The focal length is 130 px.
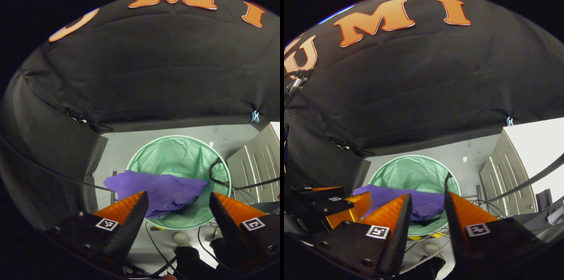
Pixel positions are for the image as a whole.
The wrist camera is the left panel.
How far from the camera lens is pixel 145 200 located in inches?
6.46

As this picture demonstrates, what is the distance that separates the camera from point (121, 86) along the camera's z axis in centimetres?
71.0

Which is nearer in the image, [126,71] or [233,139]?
[126,71]

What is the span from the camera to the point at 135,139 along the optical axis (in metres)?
1.096

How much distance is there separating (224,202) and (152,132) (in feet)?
3.299

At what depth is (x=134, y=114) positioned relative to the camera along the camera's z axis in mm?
971

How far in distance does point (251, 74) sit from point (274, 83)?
24.1 cm

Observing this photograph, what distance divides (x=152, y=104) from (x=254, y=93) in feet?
2.500

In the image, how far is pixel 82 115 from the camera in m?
0.939

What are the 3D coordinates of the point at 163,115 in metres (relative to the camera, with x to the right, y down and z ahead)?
(0.179, -0.218, 0.967)

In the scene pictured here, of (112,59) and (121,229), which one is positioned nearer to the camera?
(121,229)

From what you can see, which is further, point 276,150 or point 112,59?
point 112,59

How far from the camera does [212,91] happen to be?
64.5cm

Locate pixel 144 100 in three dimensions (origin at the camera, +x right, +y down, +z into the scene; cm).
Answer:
(1.8, -30.4, 82.5)

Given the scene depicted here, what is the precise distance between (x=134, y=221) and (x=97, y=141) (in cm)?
104.3

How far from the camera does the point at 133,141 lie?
3.573 feet

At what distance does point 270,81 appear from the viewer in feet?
1.207
